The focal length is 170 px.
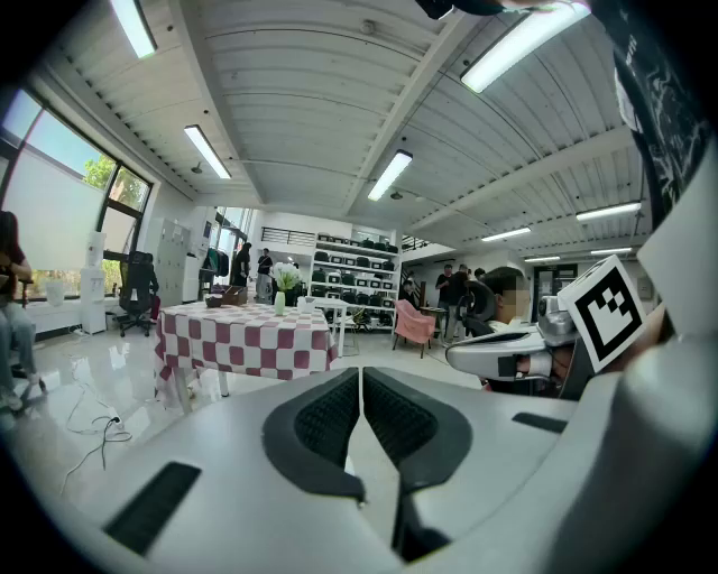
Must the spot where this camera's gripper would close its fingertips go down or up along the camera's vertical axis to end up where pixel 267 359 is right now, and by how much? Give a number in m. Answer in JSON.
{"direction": "down", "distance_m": 0.251}

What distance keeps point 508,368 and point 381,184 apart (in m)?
2.638

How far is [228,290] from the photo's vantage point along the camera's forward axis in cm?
93.9

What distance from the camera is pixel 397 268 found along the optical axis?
390.7 centimetres

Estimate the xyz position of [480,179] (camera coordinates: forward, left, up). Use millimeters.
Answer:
(2093, -1937, 1696)

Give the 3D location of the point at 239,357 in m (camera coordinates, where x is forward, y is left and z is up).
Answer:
(0.584, 0.494, -0.295)

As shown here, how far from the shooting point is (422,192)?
9.257 feet

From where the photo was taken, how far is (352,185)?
2.891 metres

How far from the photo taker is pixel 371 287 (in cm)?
371.5

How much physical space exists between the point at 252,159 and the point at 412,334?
3892 mm

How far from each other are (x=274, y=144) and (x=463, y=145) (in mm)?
2561

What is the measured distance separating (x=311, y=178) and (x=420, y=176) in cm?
192.9

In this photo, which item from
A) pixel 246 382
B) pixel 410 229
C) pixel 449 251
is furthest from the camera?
pixel 449 251

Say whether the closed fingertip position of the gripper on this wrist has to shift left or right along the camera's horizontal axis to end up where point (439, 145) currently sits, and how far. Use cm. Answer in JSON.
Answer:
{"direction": "right", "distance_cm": 101.2}

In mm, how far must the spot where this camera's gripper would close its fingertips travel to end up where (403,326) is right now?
2733

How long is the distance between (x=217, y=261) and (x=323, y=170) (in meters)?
4.043

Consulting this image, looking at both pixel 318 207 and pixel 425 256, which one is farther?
pixel 425 256

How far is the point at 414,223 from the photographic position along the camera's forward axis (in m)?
4.243

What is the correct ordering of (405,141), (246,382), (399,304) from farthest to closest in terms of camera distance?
(399,304) > (405,141) > (246,382)

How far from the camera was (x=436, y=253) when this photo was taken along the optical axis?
5088mm

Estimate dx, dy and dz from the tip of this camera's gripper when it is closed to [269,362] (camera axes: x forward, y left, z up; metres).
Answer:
(0.510, 0.378, -0.266)

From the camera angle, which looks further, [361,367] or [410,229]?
[410,229]

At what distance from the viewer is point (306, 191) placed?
10.522 feet

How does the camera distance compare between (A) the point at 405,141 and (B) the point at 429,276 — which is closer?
(A) the point at 405,141

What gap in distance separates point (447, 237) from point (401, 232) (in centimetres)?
164.9

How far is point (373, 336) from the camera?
11.283ft

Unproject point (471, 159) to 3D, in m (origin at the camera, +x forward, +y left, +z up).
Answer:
(1.756, -1.554, 1.748)
